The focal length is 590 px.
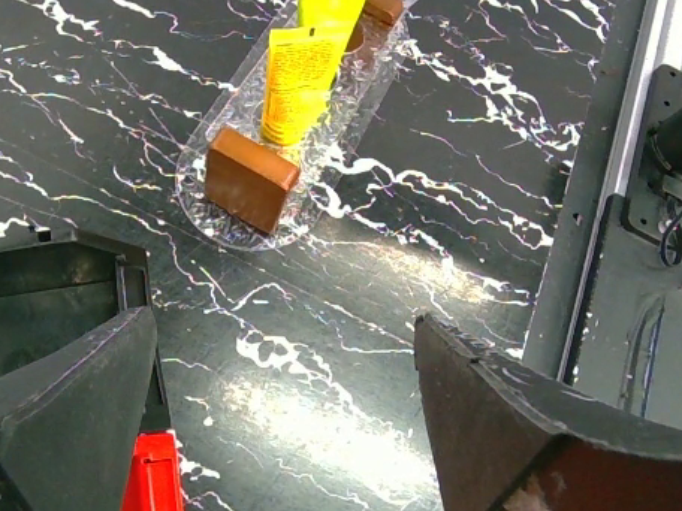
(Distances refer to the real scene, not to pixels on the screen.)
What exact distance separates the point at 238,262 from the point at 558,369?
0.865 feet

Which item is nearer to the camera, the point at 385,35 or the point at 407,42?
the point at 385,35

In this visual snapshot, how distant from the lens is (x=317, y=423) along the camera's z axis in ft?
1.32

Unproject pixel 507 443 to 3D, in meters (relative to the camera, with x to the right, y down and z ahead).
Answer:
(0.025, 0.028, 0.091)

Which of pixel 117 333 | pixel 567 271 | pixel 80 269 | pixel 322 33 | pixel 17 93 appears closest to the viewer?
pixel 117 333

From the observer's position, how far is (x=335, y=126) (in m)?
0.44

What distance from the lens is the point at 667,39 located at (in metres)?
0.62

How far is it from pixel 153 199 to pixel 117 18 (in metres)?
0.17

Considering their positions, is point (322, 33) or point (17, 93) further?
point (17, 93)

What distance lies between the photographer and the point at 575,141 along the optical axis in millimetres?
554

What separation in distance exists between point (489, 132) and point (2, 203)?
0.40 metres

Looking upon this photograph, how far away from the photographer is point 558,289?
0.50 meters

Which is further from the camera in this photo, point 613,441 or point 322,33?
point 322,33

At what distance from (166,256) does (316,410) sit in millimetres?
153

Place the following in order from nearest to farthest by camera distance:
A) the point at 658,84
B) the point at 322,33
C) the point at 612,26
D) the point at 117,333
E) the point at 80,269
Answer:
the point at 117,333, the point at 322,33, the point at 80,269, the point at 658,84, the point at 612,26

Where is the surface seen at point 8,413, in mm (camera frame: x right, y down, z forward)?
(-46, 22, 77)

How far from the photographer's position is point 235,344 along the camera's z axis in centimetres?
40.7

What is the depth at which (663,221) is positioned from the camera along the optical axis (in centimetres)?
53.4

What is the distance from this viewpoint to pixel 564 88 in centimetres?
57.3

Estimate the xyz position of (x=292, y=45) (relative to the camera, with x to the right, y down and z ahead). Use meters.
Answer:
(-0.027, -0.114, 0.313)

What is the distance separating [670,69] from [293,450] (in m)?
0.52

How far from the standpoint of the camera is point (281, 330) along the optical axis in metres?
0.42

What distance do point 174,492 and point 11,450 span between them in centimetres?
29.1
